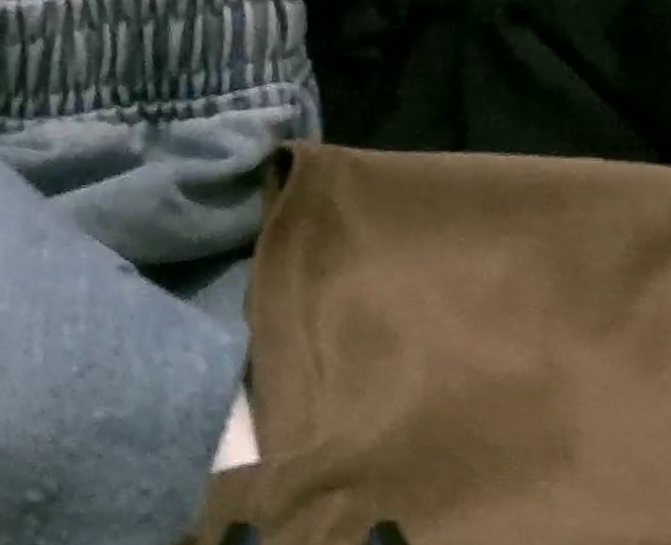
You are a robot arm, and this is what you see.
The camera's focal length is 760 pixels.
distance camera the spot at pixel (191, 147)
20.4 centimetres.
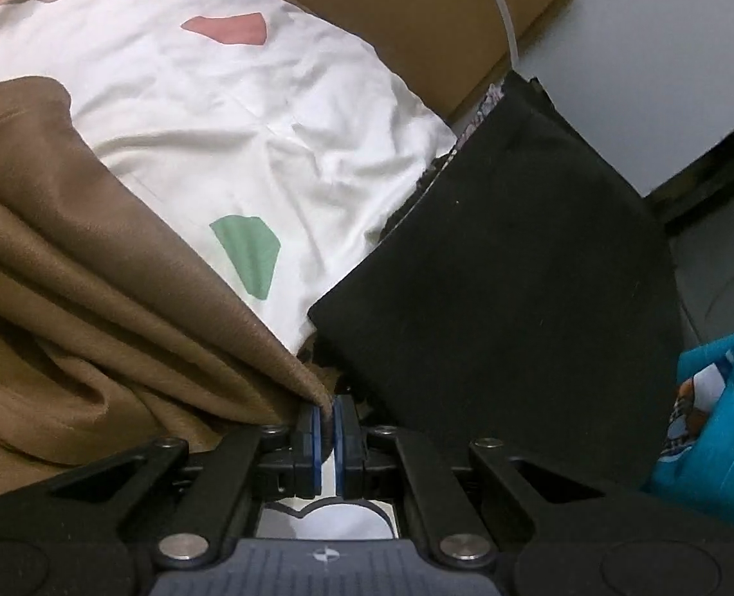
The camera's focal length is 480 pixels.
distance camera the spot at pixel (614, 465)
26.5 centimetres.
